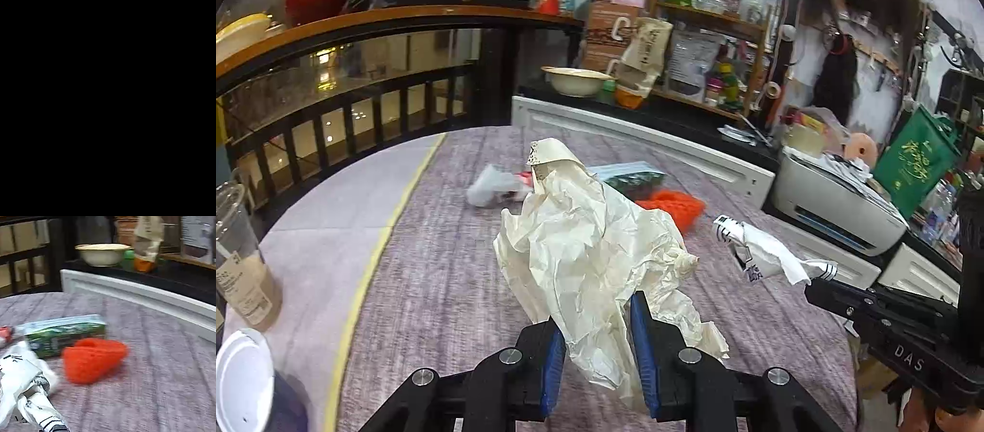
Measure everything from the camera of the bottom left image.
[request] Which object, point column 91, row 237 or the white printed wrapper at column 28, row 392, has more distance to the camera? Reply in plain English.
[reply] It's point column 91, row 237.
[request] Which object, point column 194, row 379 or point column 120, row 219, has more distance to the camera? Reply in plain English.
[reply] It's point column 120, row 219.
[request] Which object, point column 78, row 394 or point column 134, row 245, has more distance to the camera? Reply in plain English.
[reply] It's point column 134, row 245.
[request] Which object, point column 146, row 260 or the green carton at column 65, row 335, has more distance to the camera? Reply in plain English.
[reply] It's point column 146, row 260.
